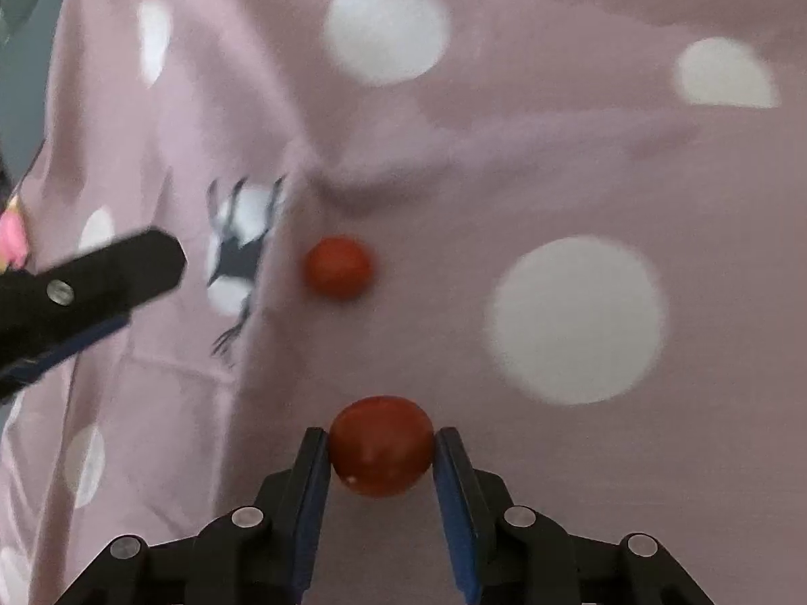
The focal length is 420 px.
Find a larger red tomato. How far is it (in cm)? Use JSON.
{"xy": [381, 446], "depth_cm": 11.4}
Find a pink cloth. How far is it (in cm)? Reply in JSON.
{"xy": [610, 117], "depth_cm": 13.9}
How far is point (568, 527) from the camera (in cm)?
11.4
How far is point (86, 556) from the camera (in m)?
0.194
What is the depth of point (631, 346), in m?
0.131
